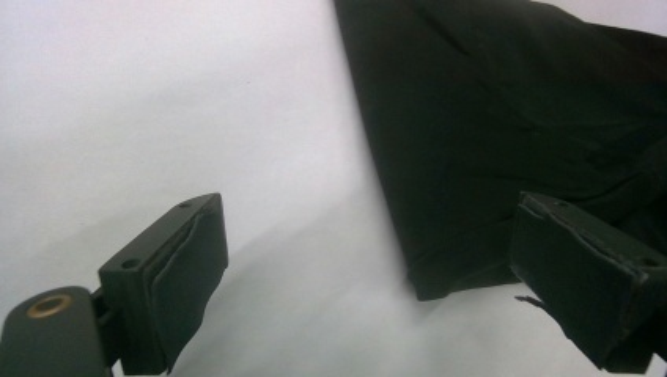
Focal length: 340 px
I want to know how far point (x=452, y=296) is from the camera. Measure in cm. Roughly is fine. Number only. 14
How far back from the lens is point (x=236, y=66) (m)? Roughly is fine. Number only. 0.16
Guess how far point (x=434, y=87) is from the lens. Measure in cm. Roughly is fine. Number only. 18
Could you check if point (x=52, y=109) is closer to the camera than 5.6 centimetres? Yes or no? no
